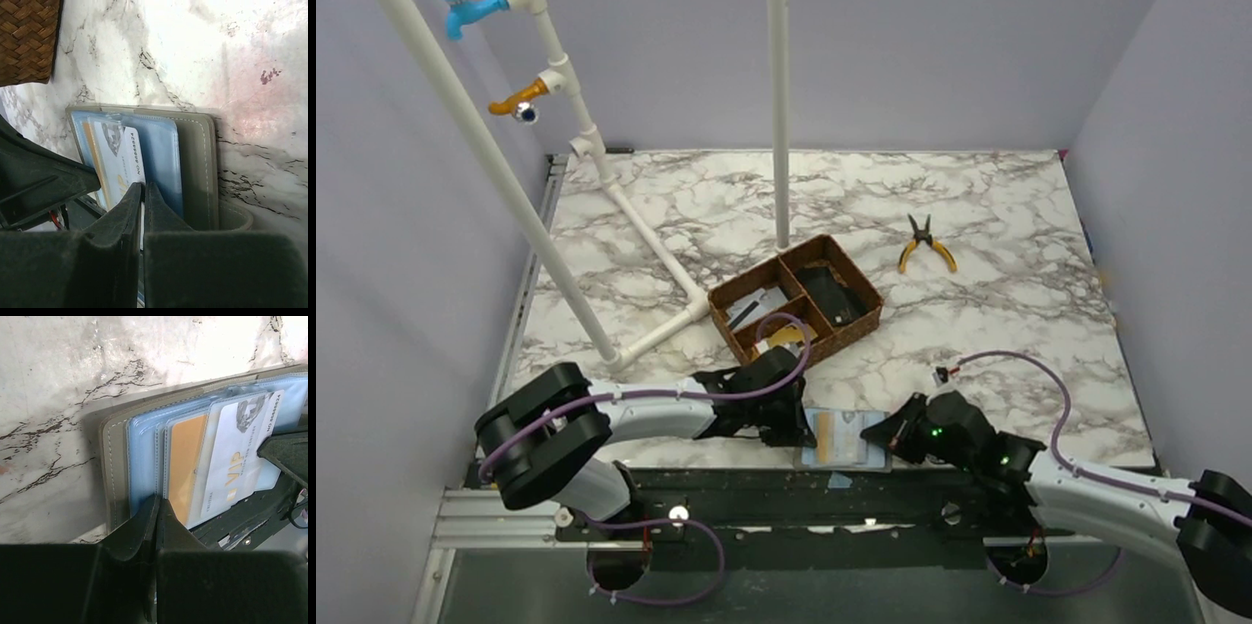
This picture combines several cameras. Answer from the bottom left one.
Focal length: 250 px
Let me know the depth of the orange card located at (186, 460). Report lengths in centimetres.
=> 13.6 centimetres or so.
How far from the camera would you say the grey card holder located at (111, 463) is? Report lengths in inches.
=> Approximately 4.5 inches.
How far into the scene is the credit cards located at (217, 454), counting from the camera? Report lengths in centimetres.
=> Approximately 14.6 centimetres.
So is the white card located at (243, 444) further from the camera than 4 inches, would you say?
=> Yes.
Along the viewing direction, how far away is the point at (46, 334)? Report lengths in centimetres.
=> 8.2 centimetres, roughly.
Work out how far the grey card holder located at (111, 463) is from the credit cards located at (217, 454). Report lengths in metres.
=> That's roughly 0.065 metres.
